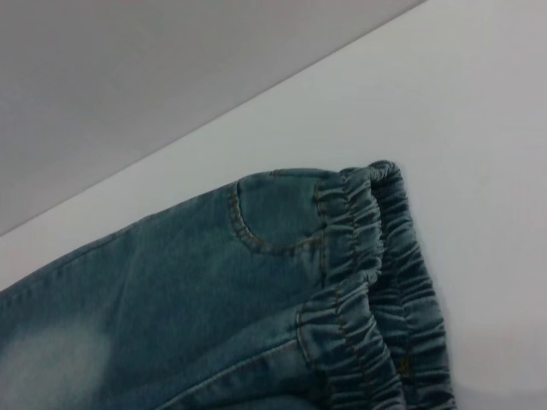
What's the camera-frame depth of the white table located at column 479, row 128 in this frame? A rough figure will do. Close to 313 mm.
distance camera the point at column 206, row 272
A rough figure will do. Looks like 380 mm.
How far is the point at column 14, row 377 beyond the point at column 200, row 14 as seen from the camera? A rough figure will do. 95 mm, approximately.
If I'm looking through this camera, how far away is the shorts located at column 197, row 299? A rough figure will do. 374 mm, roughly.
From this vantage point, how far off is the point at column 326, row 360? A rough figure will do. I'd say 280 mm.
